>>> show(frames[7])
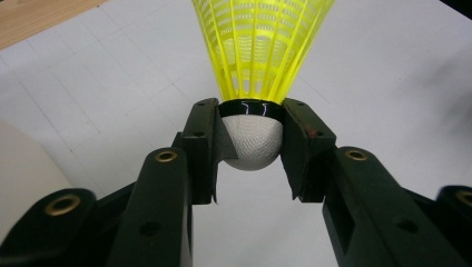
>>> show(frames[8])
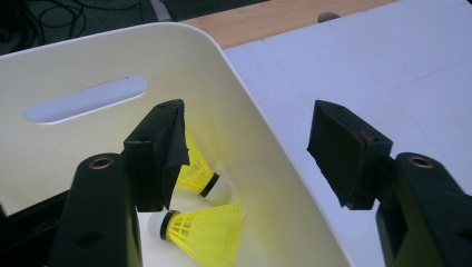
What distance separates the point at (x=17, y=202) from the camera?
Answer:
19.3 cm
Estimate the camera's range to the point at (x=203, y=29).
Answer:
38.8 cm
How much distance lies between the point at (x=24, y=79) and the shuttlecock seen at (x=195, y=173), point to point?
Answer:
14.0 cm
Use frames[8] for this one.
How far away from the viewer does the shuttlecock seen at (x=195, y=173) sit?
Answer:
22.5 cm
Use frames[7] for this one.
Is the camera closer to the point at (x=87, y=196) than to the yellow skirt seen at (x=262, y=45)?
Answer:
yes
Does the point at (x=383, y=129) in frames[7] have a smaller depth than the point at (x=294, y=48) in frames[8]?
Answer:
yes
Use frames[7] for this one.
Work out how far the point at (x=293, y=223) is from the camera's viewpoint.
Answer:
22.6 cm
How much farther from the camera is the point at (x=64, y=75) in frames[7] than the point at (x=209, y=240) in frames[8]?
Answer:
6.6 cm
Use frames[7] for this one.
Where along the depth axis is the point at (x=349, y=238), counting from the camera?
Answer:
6.8 cm
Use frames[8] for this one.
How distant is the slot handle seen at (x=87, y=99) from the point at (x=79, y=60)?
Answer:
16.8 cm
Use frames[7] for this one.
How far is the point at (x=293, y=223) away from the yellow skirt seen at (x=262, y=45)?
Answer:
18.0 cm
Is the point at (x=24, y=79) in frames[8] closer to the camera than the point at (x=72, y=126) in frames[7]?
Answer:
yes
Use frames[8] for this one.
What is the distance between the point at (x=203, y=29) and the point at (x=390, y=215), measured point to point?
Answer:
38.3 cm
